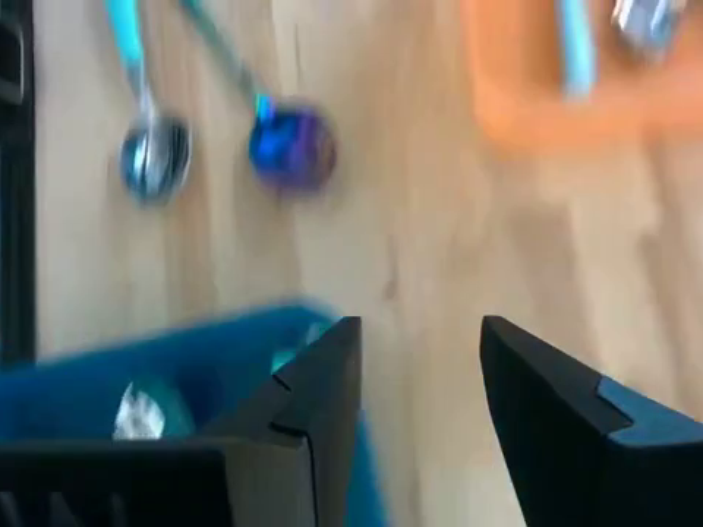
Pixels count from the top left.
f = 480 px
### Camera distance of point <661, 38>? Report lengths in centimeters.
22.2cm

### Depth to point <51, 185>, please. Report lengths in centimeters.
27.0cm

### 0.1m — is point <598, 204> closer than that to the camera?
No

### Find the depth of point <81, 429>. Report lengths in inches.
9.6in

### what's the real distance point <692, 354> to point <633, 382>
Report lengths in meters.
0.030m

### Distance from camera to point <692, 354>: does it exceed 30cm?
No

